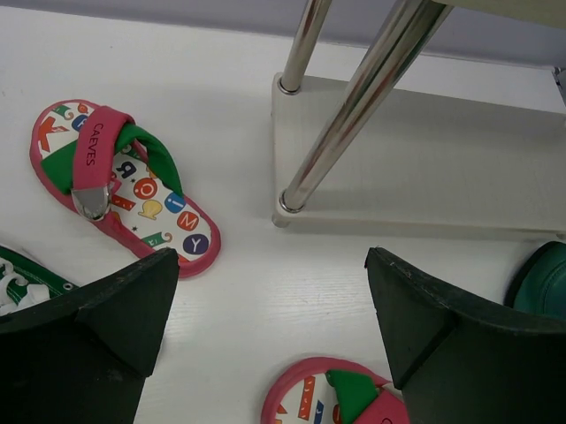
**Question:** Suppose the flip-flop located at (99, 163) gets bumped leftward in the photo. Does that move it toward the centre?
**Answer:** No

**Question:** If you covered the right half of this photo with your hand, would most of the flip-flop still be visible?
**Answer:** Yes

